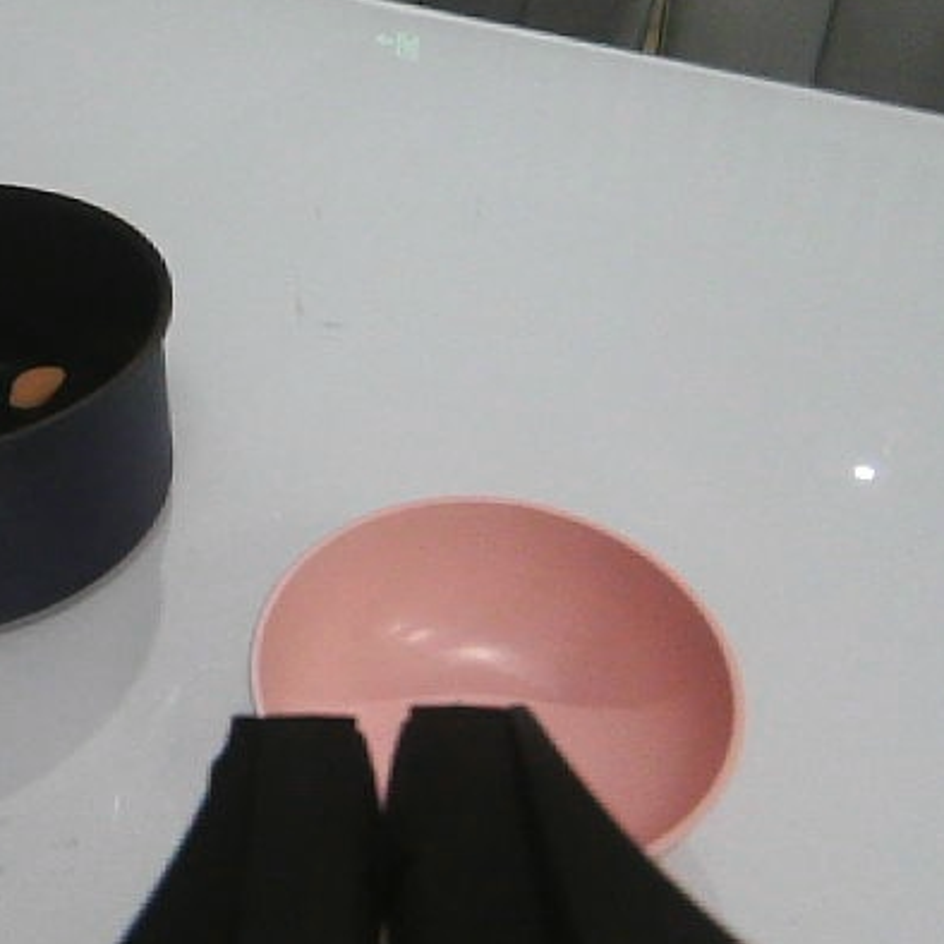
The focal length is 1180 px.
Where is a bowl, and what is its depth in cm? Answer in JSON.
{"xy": [487, 602], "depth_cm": 38.9}
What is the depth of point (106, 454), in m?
0.38
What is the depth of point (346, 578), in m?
0.37
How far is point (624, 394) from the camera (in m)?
0.52
